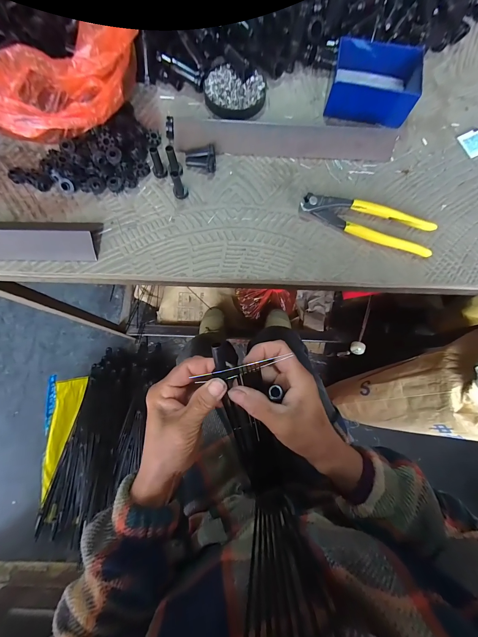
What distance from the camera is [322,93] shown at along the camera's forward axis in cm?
39.4

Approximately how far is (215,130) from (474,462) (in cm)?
154.2

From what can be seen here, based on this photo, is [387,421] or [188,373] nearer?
[188,373]

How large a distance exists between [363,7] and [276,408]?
57.0 cm

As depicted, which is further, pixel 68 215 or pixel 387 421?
pixel 387 421

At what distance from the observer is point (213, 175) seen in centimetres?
35.6

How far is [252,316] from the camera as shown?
39.69 inches

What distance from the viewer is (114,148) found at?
0.327m

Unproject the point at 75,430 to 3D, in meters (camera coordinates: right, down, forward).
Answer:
(-0.611, 0.420, 1.019)

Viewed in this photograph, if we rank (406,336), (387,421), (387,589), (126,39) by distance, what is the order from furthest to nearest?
(406,336) > (387,421) > (126,39) > (387,589)

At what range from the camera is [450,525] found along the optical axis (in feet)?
0.860

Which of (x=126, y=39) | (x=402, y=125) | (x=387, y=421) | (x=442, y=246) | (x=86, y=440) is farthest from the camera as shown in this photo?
(x=86, y=440)

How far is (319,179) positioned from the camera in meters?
0.359

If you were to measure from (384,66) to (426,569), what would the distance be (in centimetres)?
56.5

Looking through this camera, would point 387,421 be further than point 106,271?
Yes

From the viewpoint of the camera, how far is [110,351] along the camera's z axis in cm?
103.9

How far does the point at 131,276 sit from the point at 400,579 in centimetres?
37.3

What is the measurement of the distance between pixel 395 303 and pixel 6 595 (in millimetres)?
1684

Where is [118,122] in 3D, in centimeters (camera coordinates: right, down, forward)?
(-15.4, -24.9, 34.7)

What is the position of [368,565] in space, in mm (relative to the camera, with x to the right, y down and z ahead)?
(106, 202, 222)

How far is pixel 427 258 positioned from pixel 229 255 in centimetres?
24.2

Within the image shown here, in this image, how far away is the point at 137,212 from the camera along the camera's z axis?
342mm

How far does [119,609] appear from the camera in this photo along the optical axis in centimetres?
23.4
